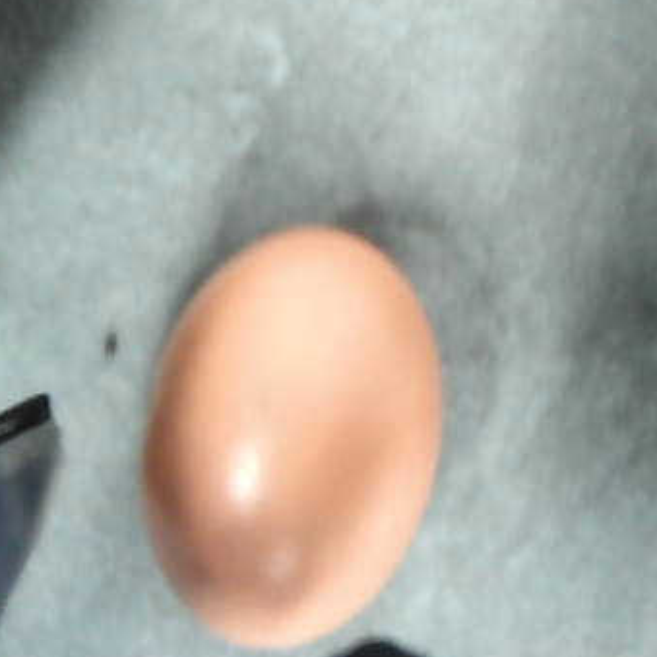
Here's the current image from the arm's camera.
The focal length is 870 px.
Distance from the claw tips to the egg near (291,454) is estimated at 1.7 centimeters.
